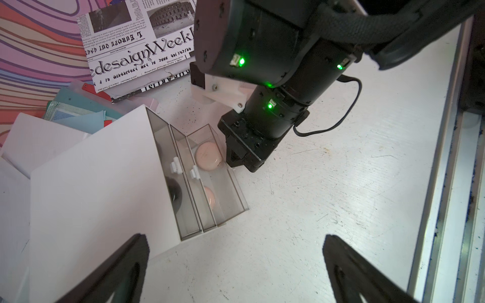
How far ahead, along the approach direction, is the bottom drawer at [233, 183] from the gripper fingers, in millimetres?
about 182 mm

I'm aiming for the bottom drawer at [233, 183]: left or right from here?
left

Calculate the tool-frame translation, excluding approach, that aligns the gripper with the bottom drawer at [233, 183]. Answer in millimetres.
17 mm left, then 102 mm down

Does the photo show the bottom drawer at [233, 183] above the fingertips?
yes

